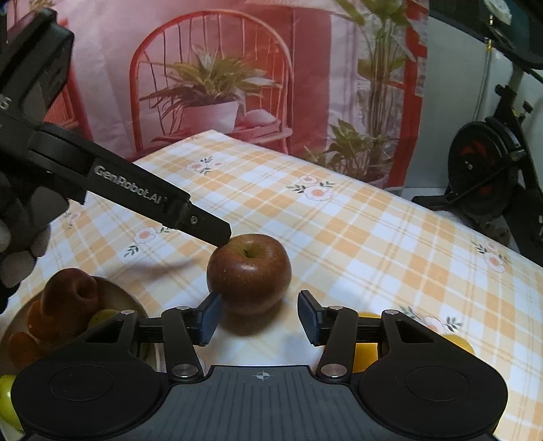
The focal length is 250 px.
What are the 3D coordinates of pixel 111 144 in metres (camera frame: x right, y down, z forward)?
(-0.386, -0.240, 0.544)

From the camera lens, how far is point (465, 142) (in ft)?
2.83

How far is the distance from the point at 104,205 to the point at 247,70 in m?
0.45

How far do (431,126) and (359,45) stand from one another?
2.539 ft

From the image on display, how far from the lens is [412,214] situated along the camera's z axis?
298 mm

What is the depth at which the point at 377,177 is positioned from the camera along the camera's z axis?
0.83 meters

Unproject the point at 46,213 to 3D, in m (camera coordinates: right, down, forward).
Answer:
(-0.128, -0.014, 0.110)

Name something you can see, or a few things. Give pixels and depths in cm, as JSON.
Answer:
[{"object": "orange-and-white checked tablecloth", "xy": [356, 237], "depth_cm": 26.8}, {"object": "plate", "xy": [126, 299], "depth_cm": 18.5}, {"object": "dark red apple", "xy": [249, 273], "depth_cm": 15.3}]

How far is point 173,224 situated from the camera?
12.3 centimetres

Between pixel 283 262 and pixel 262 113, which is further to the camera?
pixel 262 113

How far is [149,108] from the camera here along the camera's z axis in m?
0.52

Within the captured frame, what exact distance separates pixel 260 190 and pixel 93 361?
317 mm

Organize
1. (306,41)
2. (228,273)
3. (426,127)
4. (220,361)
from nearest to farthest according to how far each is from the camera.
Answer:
(228,273)
(220,361)
(306,41)
(426,127)

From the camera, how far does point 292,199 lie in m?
0.33

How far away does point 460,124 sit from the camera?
95.7cm

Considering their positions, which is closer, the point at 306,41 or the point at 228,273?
the point at 228,273

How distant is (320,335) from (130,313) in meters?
0.08

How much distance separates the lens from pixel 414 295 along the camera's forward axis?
0.20 m
